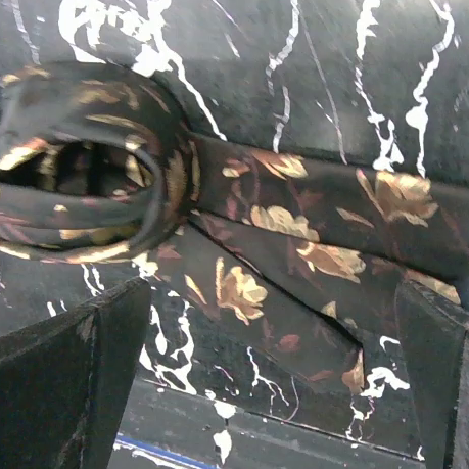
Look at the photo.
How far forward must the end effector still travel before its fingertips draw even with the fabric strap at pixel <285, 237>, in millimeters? That'd be 43 mm.
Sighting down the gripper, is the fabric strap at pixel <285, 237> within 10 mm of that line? No
